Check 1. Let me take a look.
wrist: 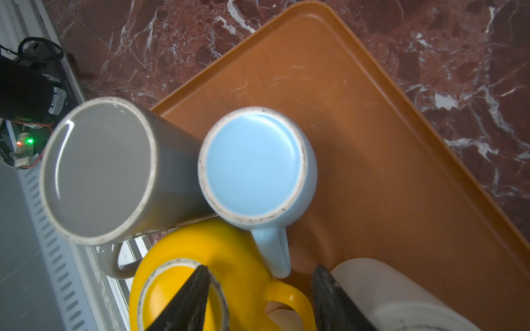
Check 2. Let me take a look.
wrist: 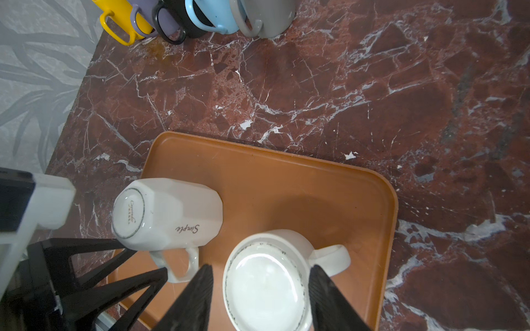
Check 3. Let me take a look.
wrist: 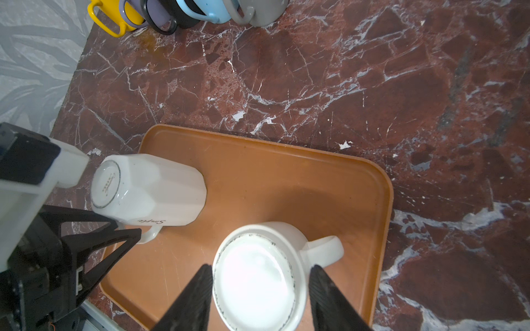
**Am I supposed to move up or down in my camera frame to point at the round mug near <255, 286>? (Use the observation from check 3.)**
down

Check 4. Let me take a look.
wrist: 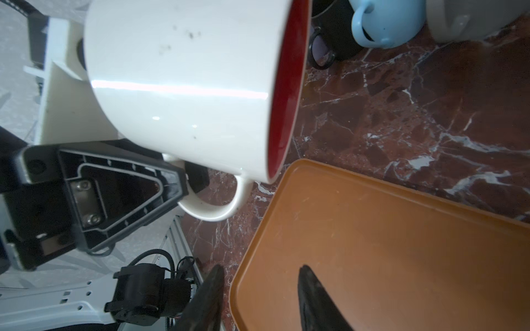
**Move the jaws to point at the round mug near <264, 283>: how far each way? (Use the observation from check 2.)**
right 0.3 inches; down 2.5 inches

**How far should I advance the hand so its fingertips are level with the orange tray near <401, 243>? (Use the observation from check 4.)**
2.9 inches

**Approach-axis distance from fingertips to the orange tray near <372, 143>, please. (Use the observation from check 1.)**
4.4 inches

